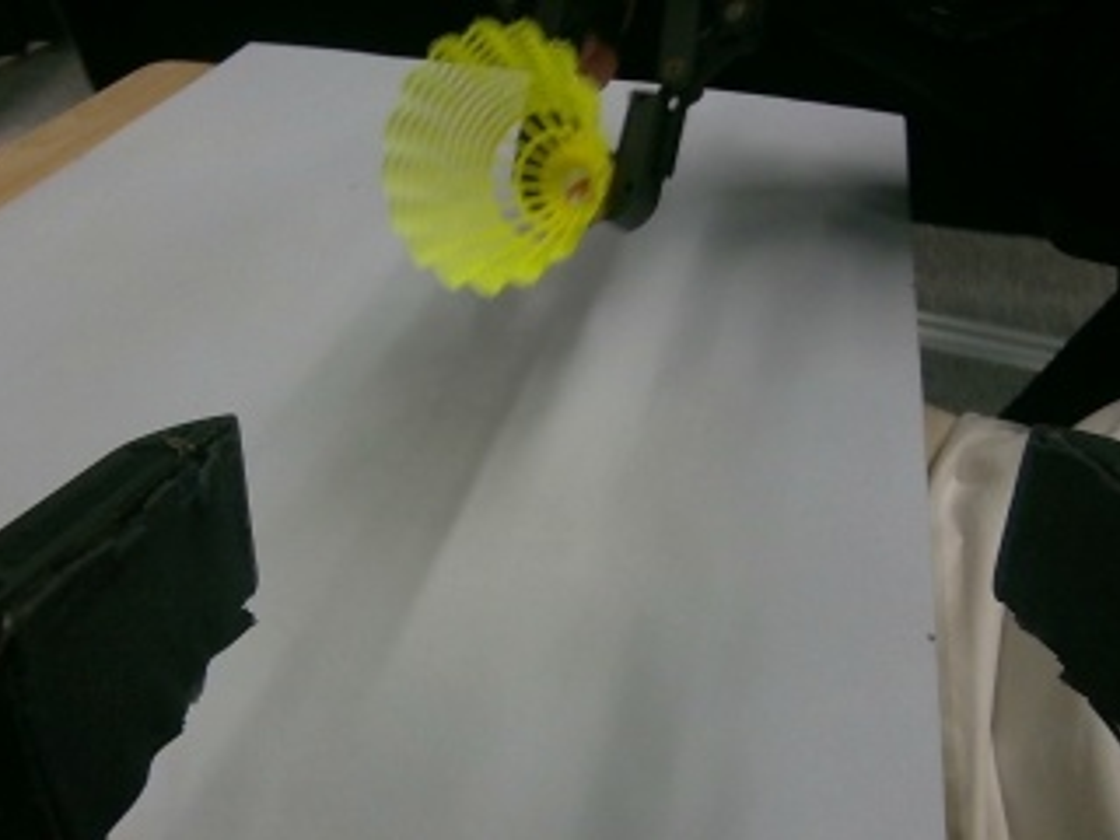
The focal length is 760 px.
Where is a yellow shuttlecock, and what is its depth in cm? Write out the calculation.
Pixel: (488, 190)
Endpoints: (386, 157), (607, 157)
Size in pixels = 607 - 386 = 221 px
True size ≈ 6.1 cm
Depth = focal length · true size / size in pixels = 760 · 6.1 / 221 = 21.0 cm
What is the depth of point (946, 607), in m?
0.282
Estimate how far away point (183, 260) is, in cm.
39.8
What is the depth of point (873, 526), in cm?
27.9
